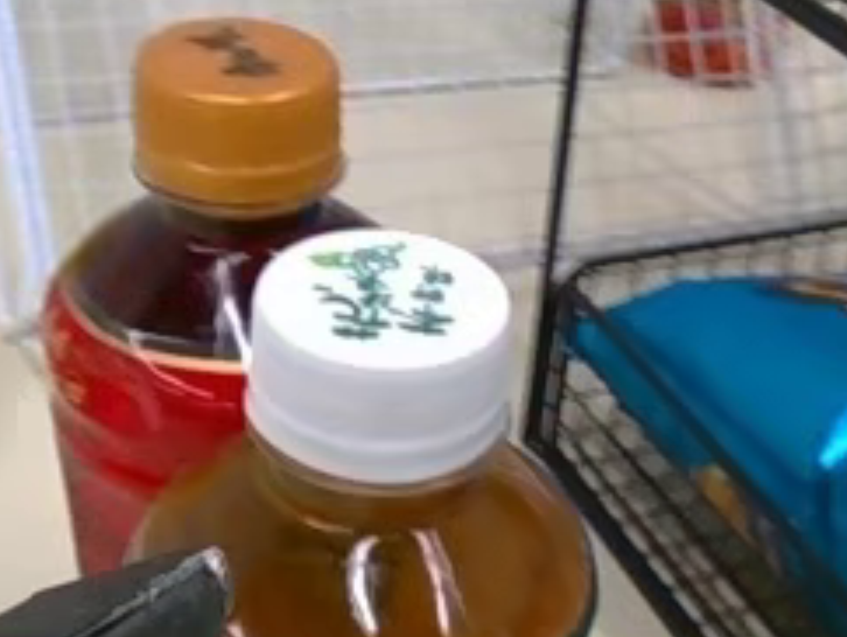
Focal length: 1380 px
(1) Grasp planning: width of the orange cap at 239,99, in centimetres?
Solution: Something like 3 cm.
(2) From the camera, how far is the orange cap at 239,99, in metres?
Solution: That's 0.19 m.
